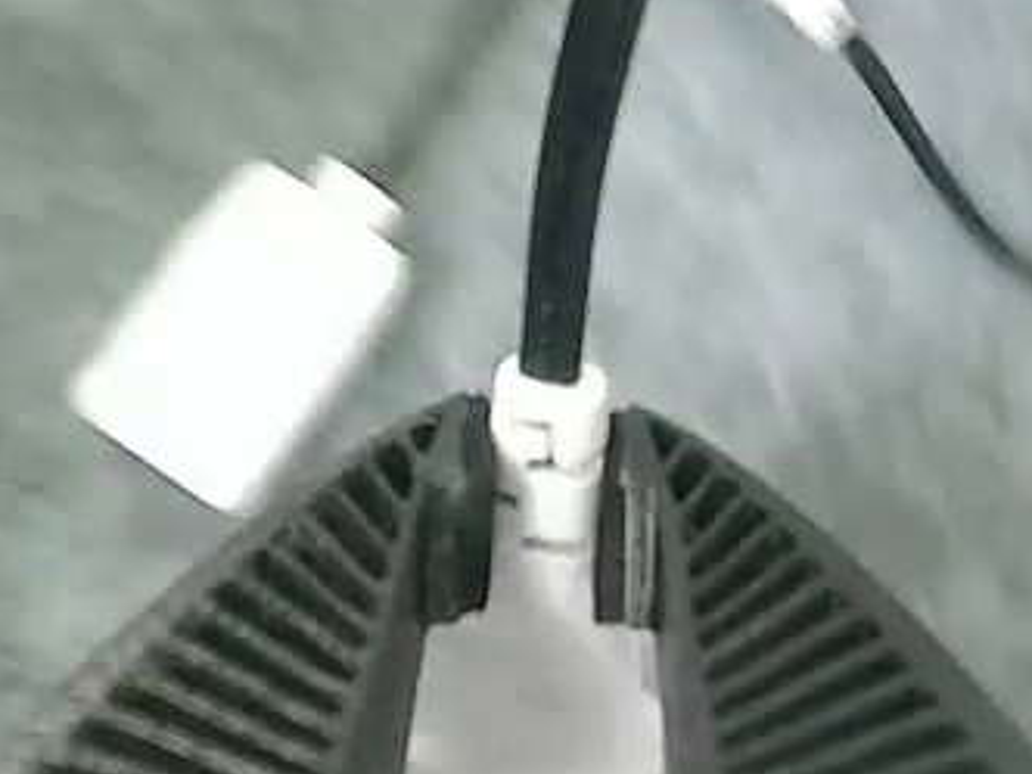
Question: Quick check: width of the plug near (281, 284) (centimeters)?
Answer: About 3.6 cm

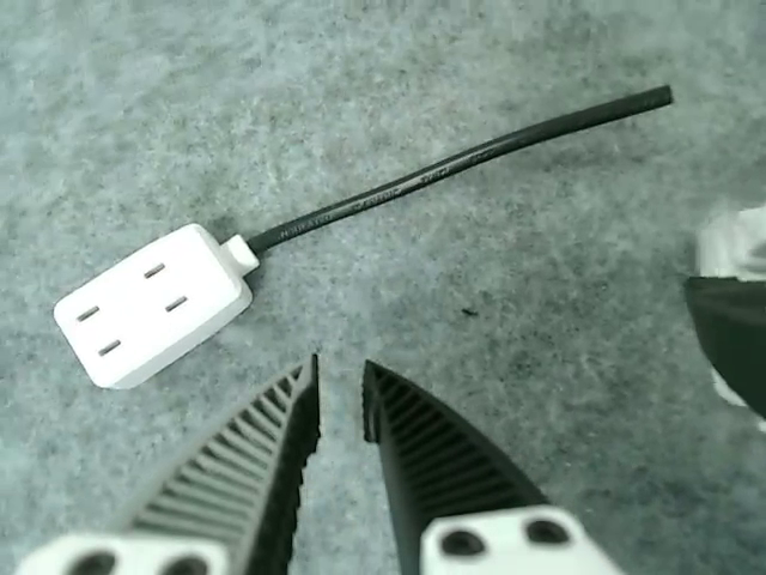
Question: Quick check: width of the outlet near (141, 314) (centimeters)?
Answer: About 3.3 cm

